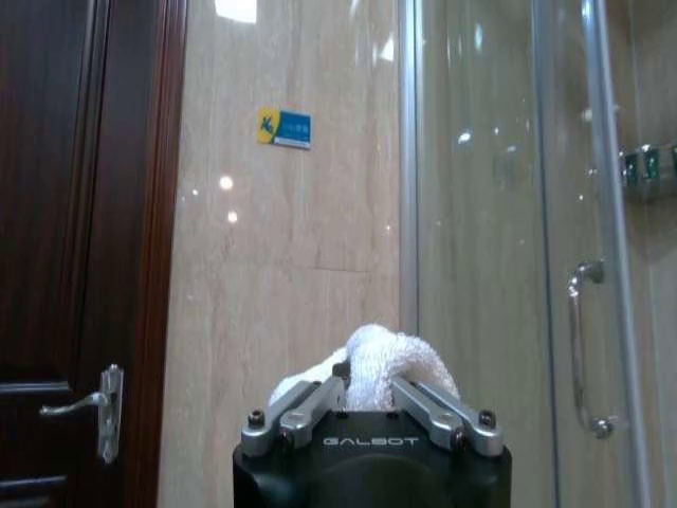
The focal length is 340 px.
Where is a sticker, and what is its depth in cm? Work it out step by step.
Position in the image: (280, 127)
Edges: (257, 124), (310, 131)
Apparent span = sqrt((310 - 257)**2 + (131 - 124)**2) = 53 px
True span ~ 11.8 cm
Depth = focal length * true span / apparent span = 340 * 11.8 / 53 = 75.7 cm
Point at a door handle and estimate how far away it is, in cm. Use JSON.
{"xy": [107, 399], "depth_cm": 71.1}
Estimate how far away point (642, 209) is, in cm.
104.6
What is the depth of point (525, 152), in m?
0.507
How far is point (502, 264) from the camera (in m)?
0.543
